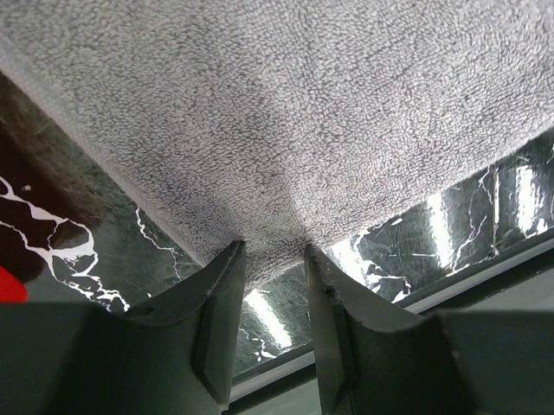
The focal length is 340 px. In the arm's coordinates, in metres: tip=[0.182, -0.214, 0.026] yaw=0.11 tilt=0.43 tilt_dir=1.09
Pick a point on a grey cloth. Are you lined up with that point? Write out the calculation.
Grey cloth: at (280, 124)
Going straight down, the gripper lands at: (272, 251)
Gap right in the image ≈ 0.001 m
Gap up in the image ≈ 0.058 m
Image right, in the arm's axes = (cos(yaw), sin(yaw)) = (cos(0.11), sin(0.11)) = (0.994, 0.110)
Image up, in the arm's axes = (-sin(yaw), cos(yaw)) = (-0.110, 0.994)
Move = gap right * image right + gap up * image up = 0.001 * (0.994, 0.110) + 0.058 * (-0.110, 0.994) = (-0.005, 0.058) m
Goal = tip + move = (0.182, -0.214) + (-0.005, 0.058) = (0.177, -0.156) m
Distance to move = sqrt((-0.005)^2 + 0.058^2) = 0.058 m
Lined up (within 0.02 m)? 0.058 >= 0.02, so no
